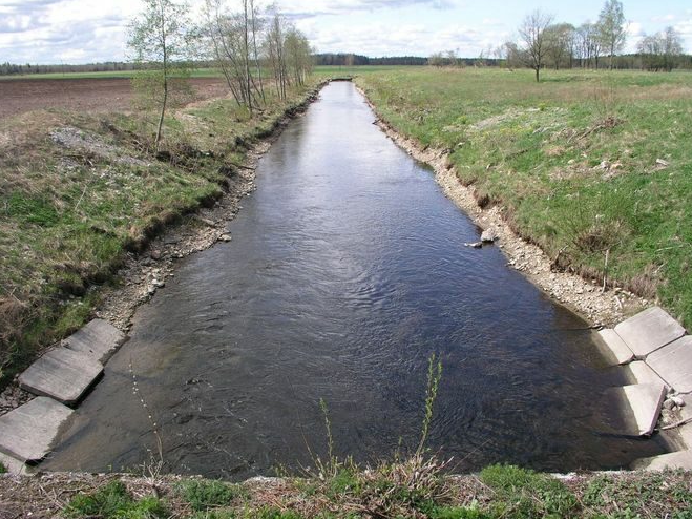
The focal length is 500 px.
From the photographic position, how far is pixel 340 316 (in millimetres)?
15941

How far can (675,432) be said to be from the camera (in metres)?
11.0

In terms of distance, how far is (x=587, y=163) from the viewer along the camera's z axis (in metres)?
22.9

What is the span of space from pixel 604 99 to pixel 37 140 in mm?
35842

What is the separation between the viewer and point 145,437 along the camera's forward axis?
1110 centimetres

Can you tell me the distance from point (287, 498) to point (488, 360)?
753 cm

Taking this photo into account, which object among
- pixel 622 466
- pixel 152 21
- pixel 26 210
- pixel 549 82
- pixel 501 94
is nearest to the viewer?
pixel 622 466

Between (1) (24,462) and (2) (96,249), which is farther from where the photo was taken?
(2) (96,249)

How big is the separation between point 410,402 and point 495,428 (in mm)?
2031

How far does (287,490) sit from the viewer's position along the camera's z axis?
8.38 meters

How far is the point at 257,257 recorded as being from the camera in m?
20.8

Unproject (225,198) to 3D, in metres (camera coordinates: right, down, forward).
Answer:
(-6.84, -3.48, 28.16)

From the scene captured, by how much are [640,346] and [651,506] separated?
262 inches

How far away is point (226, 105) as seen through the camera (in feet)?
174

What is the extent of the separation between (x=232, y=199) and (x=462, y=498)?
23.2 metres

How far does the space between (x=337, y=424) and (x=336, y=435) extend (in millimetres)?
333

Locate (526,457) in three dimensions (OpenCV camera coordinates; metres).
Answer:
(3.82, 4.18, 10.49)

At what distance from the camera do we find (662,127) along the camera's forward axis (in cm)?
2361

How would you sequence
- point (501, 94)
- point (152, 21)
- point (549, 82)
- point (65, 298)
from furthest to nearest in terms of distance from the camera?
point (549, 82) → point (501, 94) → point (152, 21) → point (65, 298)

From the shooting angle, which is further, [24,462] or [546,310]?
[546,310]

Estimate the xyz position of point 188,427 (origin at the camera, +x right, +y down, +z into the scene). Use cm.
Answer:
(-361, 384, 1138)

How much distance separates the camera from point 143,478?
8886 mm

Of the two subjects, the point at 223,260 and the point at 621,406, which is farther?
the point at 223,260
